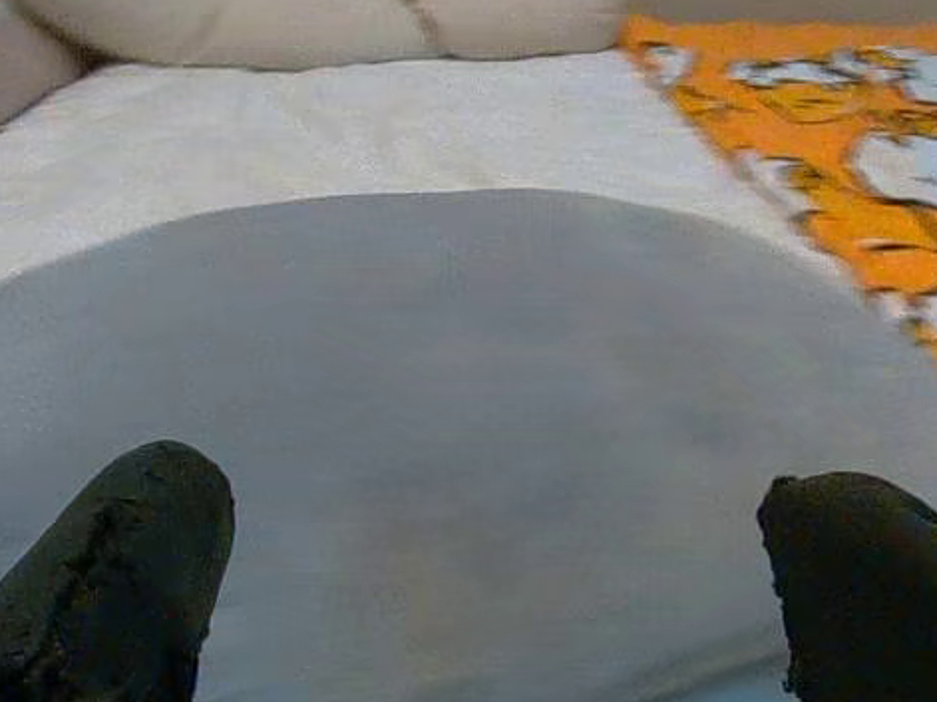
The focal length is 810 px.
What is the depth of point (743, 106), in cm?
75.6
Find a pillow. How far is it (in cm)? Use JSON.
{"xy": [209, 8], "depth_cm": 90.9}
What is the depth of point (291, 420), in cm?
17.9
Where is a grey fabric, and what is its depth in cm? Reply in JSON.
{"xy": [502, 418], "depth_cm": 18.8}
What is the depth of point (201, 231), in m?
0.25
